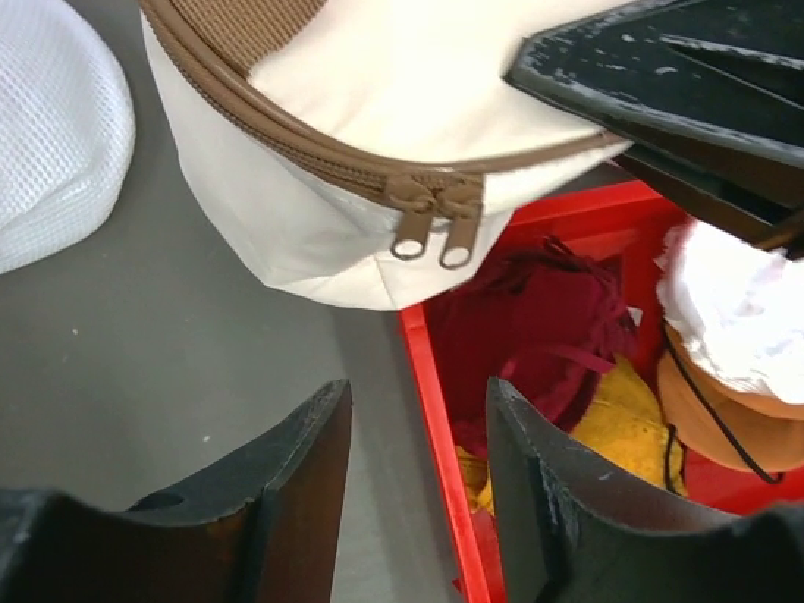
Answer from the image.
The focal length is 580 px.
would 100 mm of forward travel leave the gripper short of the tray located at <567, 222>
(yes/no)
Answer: yes
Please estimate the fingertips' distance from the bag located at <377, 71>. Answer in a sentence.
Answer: From the fingertips, the distance to the bag located at <377, 71> comes to 81 mm.
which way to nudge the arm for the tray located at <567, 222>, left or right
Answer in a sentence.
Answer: From the hand's current position, the tray located at <567, 222> is to the right.
